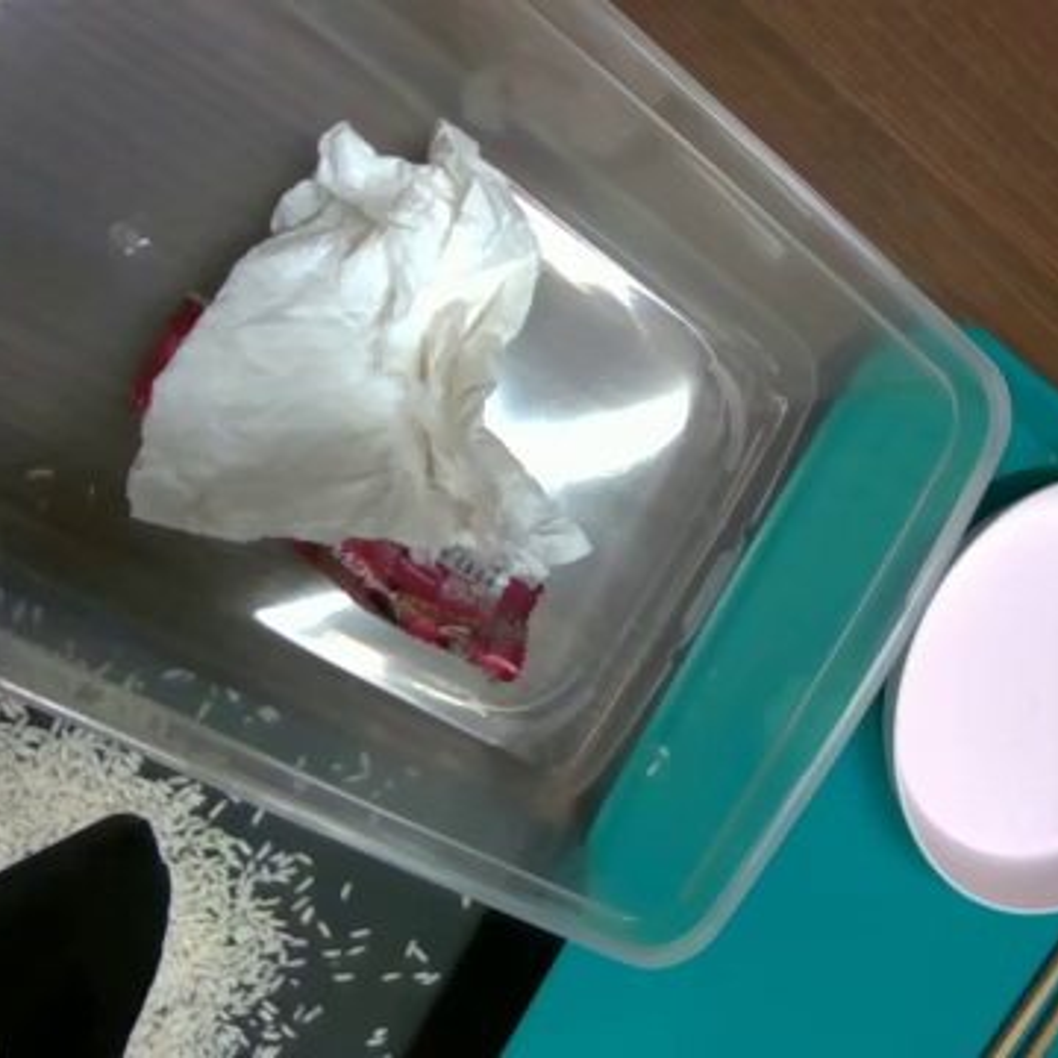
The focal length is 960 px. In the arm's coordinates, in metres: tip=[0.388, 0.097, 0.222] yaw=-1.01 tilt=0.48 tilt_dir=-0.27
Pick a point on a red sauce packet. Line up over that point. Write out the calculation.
Red sauce packet: at (451, 601)
Going straight down, the gripper lands at: (391, 565)
Gap right in the picture: about 0.017 m
Gap up in the picture: about -0.012 m
Picture right, in the arm's axes = (cos(yaw), sin(yaw)) = (cos(-1.01), sin(-1.01)) = (0.532, -0.847)
Picture up, in the arm's axes = (-sin(yaw), cos(yaw)) = (0.847, 0.532)
Move = gap right * picture right + gap up * picture up = 0.017 * (0.532, -0.847) + (-0.012) * (0.847, 0.532) = (-0.001, -0.021) m
New position = tip + move = (0.388, 0.097) + (-0.001, -0.021) = (0.387, 0.076) m
Distance to move = sqrt((-0.001)^2 + (-0.021)^2) = 0.021 m
Lined up already (within 0.02 m)? 0.021 >= 0.02, so no
